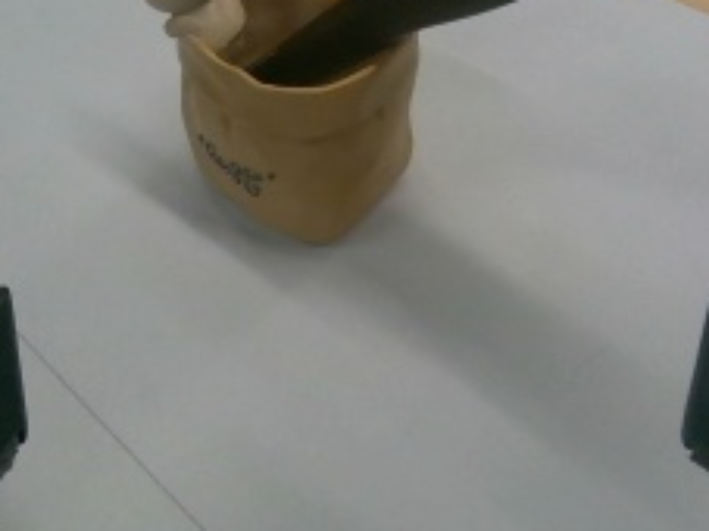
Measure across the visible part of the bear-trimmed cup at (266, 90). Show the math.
Physical size ≈ 7.3 cm
Edges: (182, 90), (410, 90)
Apparent size = 410 - 182 = 228 px
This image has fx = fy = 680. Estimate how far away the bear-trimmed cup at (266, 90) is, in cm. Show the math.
Distance from the camera = focal length · physical size / apparent size = 680 · 7.3 / 228 = 21.8 cm
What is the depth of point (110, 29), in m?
0.329
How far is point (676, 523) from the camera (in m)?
0.192
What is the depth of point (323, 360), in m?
0.228
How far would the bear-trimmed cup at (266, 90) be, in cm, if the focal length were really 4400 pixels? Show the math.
Distance from the camera = focal length · physical size / apparent size = 4400 · 7.3 / 228 = 140.9 cm
